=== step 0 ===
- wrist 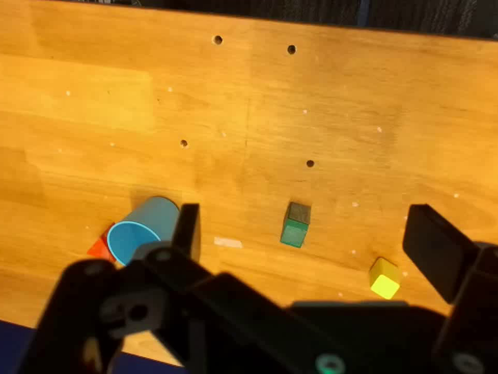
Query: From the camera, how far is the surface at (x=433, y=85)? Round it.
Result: 40 centimeters
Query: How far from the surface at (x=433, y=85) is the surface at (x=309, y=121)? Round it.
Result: 13 centimeters
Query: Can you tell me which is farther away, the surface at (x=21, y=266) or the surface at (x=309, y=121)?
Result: the surface at (x=21, y=266)
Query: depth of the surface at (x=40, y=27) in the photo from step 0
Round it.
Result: 46 centimeters
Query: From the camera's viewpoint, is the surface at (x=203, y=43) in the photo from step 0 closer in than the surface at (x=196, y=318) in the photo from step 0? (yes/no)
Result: no
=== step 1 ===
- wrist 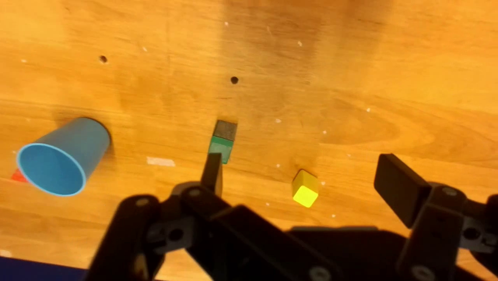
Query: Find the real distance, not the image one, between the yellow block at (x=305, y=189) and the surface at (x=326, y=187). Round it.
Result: 5 centimeters
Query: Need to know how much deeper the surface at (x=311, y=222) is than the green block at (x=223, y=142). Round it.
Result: 10 centimeters
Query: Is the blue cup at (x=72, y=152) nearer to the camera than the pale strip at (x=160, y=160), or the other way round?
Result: the blue cup
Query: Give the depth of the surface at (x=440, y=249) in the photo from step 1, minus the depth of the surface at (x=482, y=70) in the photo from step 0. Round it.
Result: -31 centimeters
